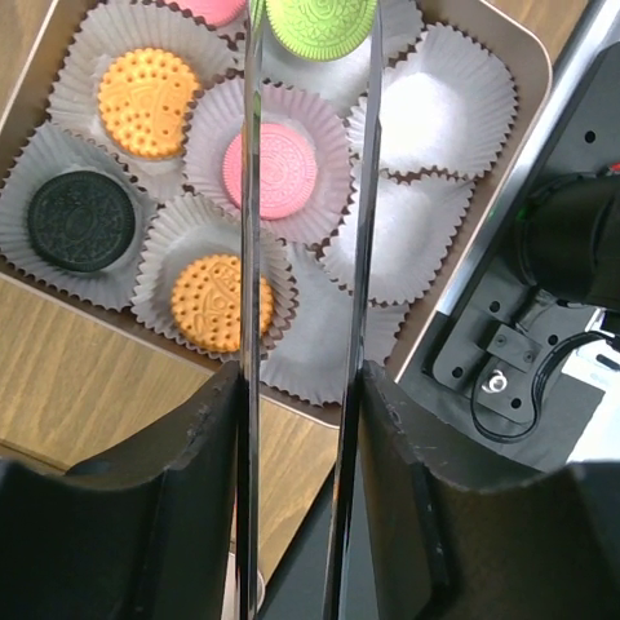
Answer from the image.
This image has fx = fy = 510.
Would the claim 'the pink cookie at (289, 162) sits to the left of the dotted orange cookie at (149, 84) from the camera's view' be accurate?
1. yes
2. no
2
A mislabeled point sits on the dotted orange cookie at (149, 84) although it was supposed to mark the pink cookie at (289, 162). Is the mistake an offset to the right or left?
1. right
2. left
2
